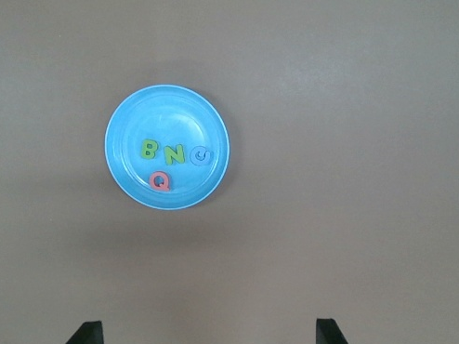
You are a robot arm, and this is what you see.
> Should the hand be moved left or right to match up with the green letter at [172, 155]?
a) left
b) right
a)
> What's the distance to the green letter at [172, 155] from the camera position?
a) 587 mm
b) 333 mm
a)
